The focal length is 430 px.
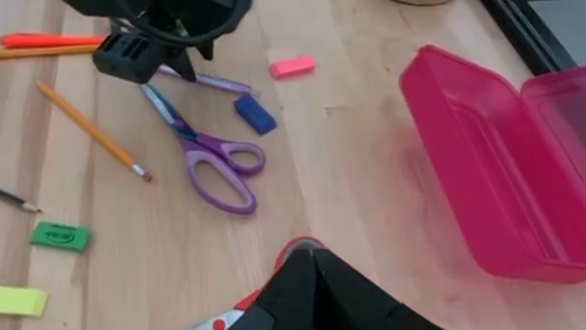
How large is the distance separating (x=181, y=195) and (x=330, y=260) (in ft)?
0.99

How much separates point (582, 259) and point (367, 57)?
29.4 cm

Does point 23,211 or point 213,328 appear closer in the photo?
point 213,328

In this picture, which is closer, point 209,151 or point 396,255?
point 396,255

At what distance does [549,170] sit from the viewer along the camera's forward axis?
0.40m

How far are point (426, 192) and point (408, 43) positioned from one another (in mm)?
216

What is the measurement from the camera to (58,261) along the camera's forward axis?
1.082 feet

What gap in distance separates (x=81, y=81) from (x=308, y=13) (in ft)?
0.93

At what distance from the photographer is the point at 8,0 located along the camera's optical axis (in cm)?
52.5

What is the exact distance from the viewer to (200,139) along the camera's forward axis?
0.41m

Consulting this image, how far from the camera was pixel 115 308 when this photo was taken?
1.027 feet

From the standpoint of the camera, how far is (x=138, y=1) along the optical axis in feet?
0.90

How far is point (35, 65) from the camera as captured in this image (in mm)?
459

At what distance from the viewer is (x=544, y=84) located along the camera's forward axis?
464 millimetres

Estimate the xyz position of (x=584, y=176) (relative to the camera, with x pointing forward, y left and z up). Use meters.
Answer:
(0.421, -0.275, -0.012)

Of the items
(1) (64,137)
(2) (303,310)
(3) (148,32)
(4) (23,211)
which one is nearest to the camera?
(2) (303,310)

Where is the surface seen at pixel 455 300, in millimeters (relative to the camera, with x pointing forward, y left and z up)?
(343, -129, -108)

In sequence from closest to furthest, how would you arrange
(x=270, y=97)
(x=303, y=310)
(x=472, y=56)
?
(x=303, y=310), (x=270, y=97), (x=472, y=56)

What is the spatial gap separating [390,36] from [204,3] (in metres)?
0.28

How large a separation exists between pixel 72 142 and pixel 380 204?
298 mm

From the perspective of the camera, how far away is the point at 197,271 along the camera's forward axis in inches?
13.26

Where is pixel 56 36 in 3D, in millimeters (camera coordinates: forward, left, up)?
(480, 271, 146)

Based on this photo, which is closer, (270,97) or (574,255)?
(574,255)
